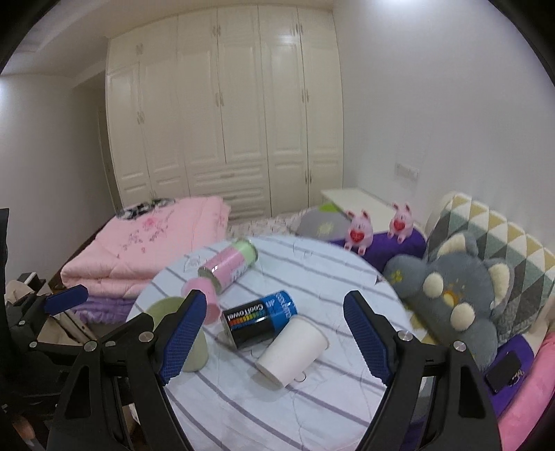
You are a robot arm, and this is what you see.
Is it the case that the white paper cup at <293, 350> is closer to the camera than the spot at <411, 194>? Yep
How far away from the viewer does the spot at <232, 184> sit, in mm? 1969 millimetres
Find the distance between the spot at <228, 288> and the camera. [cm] 43.1 centimetres
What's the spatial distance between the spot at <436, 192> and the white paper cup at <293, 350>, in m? 1.203 metres
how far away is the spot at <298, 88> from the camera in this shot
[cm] 163.8 centimetres
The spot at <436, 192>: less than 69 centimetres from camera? Nope
